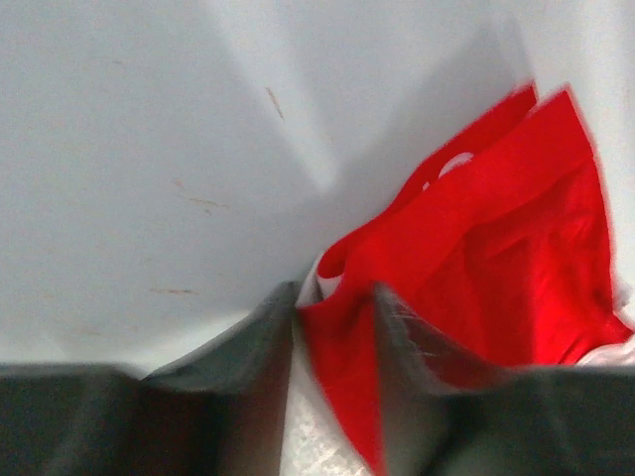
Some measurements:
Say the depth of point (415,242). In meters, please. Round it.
0.17 meters
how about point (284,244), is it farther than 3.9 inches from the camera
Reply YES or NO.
YES
